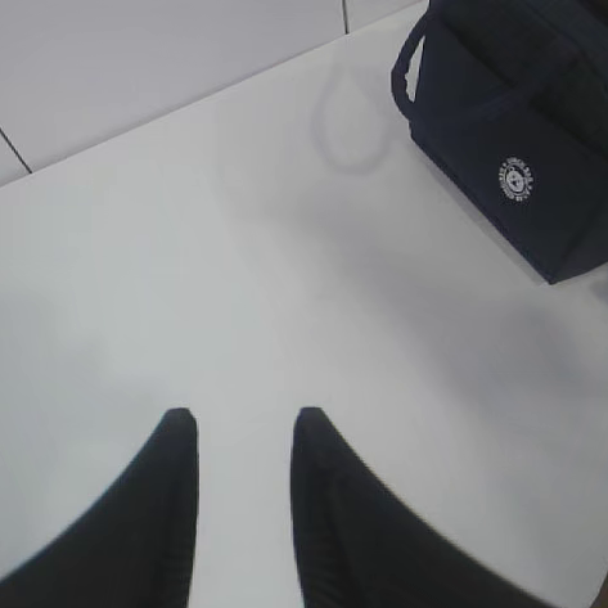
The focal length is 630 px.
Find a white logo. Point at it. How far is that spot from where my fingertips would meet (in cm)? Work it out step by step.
Where the fingertips would meet: pixel (246, 475), depth ≈ 12.0 cm
White logo: pixel (516, 174), depth ≈ 50.2 cm
Forward = object depth − fingertip depth = 50.2 − 12.0 = 38.2 cm
Right of the fingertips ≈ 22.1 cm
Down from the fingertips ≈ -12.5 cm
Distance = √(forward² + right² + down²) = √(38.2² + 22.1² + (-12.5)²) = 45.9 cm
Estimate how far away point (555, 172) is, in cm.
46.0
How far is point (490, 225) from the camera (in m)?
0.565
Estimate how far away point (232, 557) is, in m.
0.472
